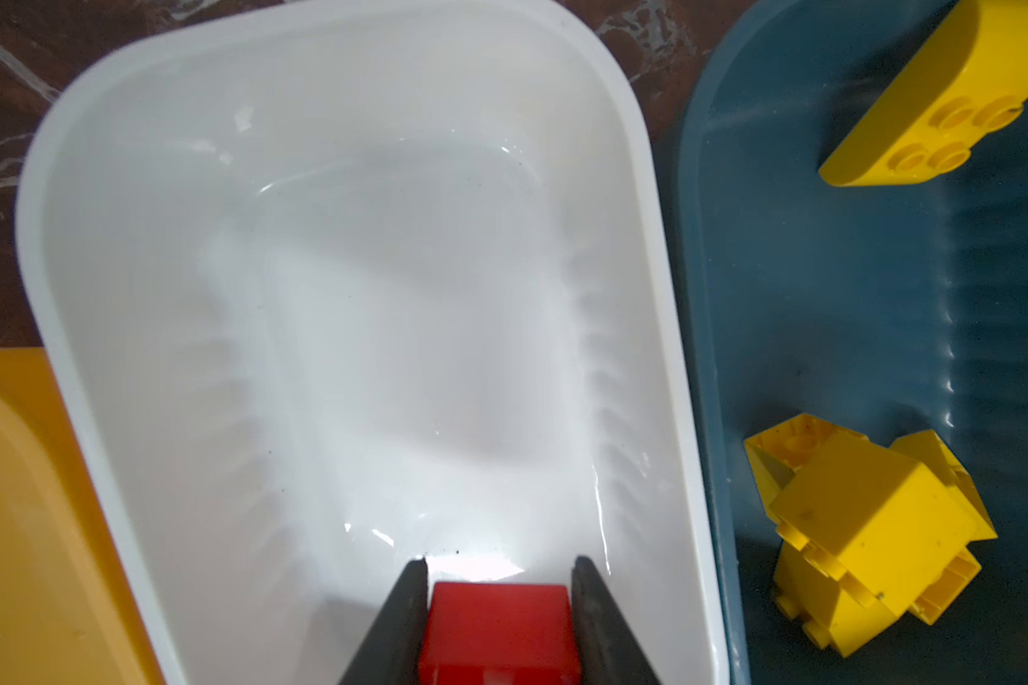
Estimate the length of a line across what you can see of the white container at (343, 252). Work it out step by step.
Actual span ≈ 16.2 cm
Opposite edges: (75, 428), (677, 331)
Apparent span = √((677 − 75)² + (428 − 331)²) = 610 px
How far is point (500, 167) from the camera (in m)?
0.165
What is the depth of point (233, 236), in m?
0.160
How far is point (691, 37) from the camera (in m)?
0.169
